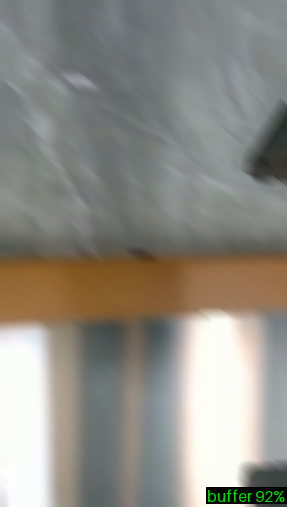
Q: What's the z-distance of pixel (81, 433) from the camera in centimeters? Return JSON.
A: {"value_cm": 19.0}
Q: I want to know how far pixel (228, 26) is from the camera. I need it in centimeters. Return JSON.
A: {"value_cm": 20.3}
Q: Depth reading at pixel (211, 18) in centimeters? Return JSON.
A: {"value_cm": 20.1}
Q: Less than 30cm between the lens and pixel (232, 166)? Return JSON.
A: {"value": true}
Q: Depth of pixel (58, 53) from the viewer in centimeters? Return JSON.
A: {"value_cm": 18.9}
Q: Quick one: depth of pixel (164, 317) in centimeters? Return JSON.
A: {"value_cm": 19.5}
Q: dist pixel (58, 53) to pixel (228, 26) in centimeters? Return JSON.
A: {"value_cm": 6.3}
